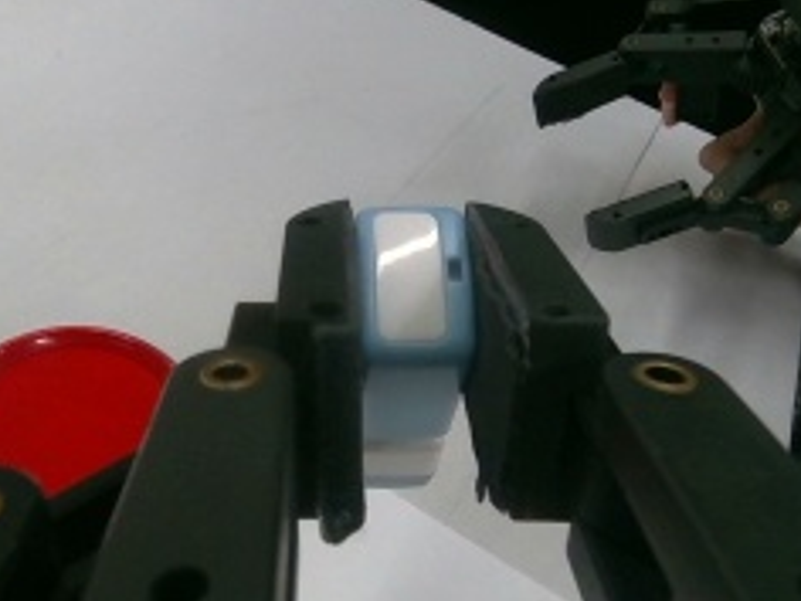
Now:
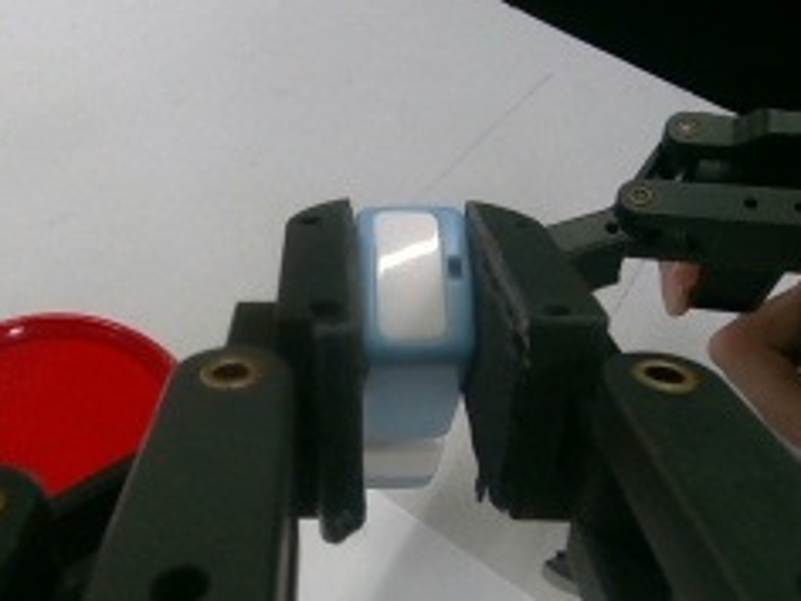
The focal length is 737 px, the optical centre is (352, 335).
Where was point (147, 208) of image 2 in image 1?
[139, 226]
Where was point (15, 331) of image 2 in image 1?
[36, 344]
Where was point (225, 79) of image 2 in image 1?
[202, 101]
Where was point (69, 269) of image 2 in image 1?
[73, 285]
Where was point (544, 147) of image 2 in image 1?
[498, 154]
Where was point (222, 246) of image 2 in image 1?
[209, 258]
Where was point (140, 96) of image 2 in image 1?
[125, 120]
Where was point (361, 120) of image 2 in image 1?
[329, 135]
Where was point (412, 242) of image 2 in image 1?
moved
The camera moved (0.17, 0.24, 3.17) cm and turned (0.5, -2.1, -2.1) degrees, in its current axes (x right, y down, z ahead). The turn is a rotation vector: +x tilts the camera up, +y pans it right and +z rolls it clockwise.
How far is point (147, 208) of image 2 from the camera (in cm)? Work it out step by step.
In image 1: (139, 226)
Lens distortion: small
Without the rotation = (139, 226) rotated by (-0.5, 2.1, 2.1) degrees = (172, 226)
Shift in x = 172 - 147 = 25 px
Pixels from centre = 172 - 352 = -180 px
Depth = (focal length × move right - pixels from centre × move ahead) / shift = (737 × 0.17 - (-180) × 3.17) / 25 = (125.29 - (-570.6)) / 25 = 695.89 / 25 = 27.8 cm
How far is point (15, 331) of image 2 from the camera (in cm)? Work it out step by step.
In image 1: (36, 344)
Lens distortion: small
Without the rotation = (36, 344) rotated by (-0.5, 2.1, 2.1) degrees = (67, 339)
Shift in x = 67 - 15 = 52 px
Pixels from centre = 67 - 352 = -285 px
Depth = (focal length × move right - pixels from centre × move ahead) / shift = (737 × 0.17 - (-285) × 3.17) / 52 = (125.29 - (-903.45)) / 52 = 1028.74 / 52 = 19.8 cm
